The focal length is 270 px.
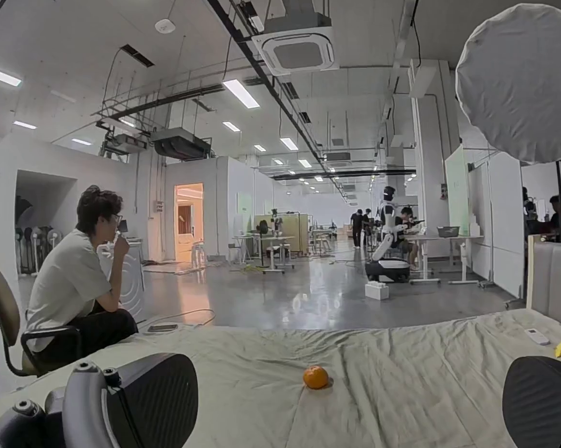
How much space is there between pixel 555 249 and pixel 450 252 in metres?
4.169

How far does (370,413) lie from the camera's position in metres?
0.552

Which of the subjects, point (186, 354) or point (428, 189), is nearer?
point (186, 354)

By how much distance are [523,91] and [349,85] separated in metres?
6.940

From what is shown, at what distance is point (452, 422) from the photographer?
0.434 metres

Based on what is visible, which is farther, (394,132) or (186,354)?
(394,132)

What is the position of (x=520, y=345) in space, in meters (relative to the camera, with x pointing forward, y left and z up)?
(0.642, -0.818, -0.455)

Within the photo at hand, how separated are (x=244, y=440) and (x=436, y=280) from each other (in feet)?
12.855

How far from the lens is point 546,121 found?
31.06 inches

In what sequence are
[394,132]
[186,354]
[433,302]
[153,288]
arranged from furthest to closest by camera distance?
[394,132], [153,288], [433,302], [186,354]

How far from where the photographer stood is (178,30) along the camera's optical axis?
15.751 ft

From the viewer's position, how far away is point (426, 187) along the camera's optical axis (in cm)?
532.2

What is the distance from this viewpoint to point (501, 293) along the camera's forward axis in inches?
98.23

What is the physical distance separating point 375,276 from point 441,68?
5.292m

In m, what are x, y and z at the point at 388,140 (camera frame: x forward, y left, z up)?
(6.963, -2.937, 2.365)

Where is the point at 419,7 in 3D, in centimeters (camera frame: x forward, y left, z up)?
(360.7, -229.3, 415.3)

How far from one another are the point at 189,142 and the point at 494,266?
7129 mm

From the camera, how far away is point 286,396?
68.5cm

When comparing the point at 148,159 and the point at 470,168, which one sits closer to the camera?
the point at 470,168

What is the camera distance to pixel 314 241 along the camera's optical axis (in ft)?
23.368

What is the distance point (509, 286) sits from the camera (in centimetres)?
231.9

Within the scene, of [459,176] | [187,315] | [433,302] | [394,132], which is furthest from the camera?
[394,132]

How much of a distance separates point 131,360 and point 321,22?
364.1 centimetres
